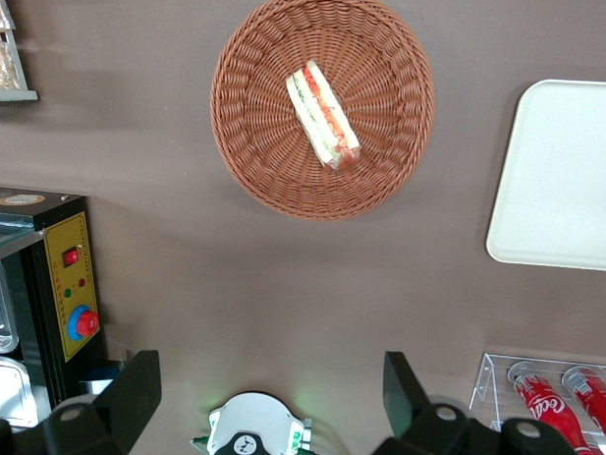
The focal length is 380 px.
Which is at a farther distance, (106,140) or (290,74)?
(106,140)

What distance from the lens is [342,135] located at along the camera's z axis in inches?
17.68

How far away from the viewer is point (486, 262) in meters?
0.604

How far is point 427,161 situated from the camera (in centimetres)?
56.2

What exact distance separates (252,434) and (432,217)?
467mm

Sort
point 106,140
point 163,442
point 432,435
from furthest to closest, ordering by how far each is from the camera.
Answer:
point 163,442 > point 106,140 > point 432,435

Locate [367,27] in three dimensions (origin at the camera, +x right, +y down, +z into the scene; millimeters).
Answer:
(82, -254, 486)

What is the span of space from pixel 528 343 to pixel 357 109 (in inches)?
19.27

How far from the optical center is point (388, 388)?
0.448 feet

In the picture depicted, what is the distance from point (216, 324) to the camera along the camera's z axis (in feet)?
2.258

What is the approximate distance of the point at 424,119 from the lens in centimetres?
49.1

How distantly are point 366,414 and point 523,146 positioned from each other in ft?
1.780

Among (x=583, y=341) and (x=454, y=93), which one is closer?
(x=454, y=93)

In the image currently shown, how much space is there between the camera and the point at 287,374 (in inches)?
27.98

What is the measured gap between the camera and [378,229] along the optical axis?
1.977 feet

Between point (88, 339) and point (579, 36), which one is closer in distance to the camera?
point (579, 36)

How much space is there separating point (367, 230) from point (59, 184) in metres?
0.511

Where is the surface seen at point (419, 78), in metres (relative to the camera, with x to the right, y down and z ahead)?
(0.145, -0.185, 0.474)

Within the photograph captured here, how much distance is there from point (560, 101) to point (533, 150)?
0.069m

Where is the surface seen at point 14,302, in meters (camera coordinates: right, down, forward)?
(-0.426, 0.110, 0.556)

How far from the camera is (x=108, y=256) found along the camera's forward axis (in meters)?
0.663

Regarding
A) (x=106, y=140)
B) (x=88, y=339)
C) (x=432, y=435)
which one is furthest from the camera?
(x=88, y=339)

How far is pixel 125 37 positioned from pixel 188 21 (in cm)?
9.7
